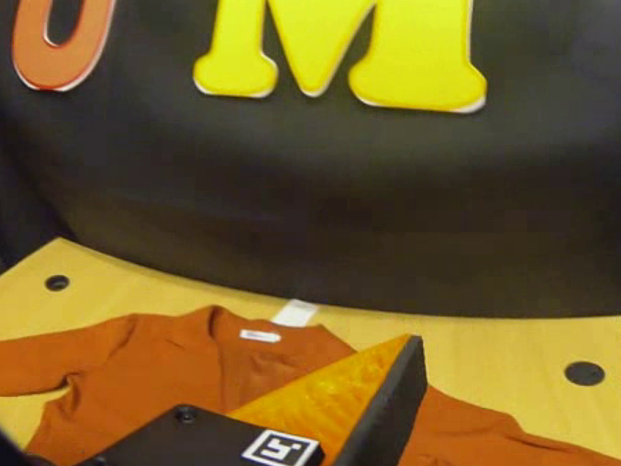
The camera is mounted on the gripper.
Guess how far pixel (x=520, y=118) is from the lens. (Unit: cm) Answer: 42.7 cm.
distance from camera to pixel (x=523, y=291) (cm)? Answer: 58.8 cm.
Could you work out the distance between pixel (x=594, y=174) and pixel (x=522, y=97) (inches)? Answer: 5.6 in.
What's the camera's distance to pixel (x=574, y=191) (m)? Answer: 0.457 m.
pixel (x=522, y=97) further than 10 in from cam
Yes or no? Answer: Yes.
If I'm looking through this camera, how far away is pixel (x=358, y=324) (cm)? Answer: 65.0 cm.
